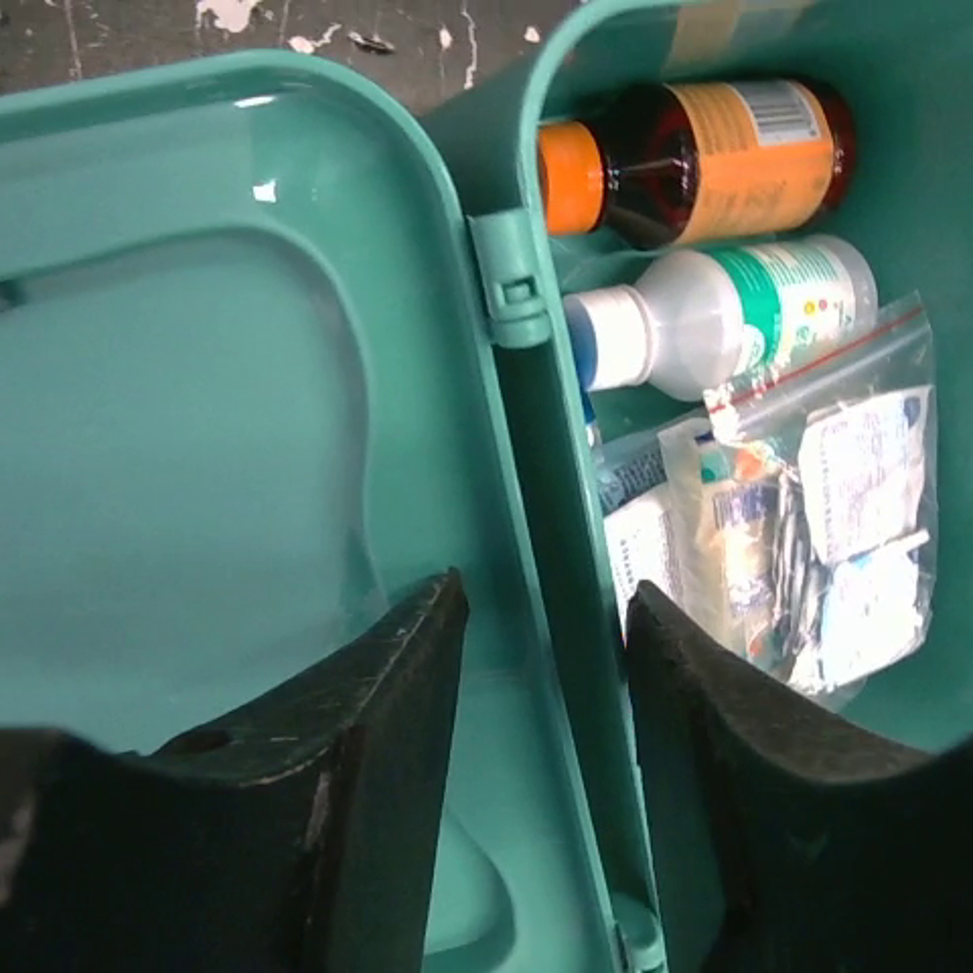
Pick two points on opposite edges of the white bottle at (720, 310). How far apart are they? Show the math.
True span ~ 3.4 cm
Endpoints: (702, 253), (741, 372)
Span in the image = sqrt((741 - 702)**2 + (372 - 253)**2) = 125 px
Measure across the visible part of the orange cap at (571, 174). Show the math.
True span ~ 2.7 cm
Endpoints: (568, 122), (576, 231)
Span in the image = sqrt((576 - 568)**2 + (231 - 122)**2) = 109 px
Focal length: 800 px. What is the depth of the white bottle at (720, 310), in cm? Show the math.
Distance from the camera = focal length * true span / span in the image = 800 * 3.4 / 125 = 21.8 cm
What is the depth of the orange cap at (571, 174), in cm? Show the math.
Distance from the camera = focal length * true span / span in the image = 800 * 2.7 / 109 = 19.8 cm
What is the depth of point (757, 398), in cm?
21.5
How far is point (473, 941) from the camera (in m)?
0.168
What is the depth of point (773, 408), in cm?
21.6
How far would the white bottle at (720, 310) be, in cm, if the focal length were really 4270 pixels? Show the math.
Distance from the camera = focal length * true span / span in the image = 4270 * 3.4 / 125 = 116.1 cm
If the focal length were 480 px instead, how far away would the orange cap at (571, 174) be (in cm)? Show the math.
Distance from the camera = focal length * true span / span in the image = 480 * 2.7 / 109 = 11.9 cm
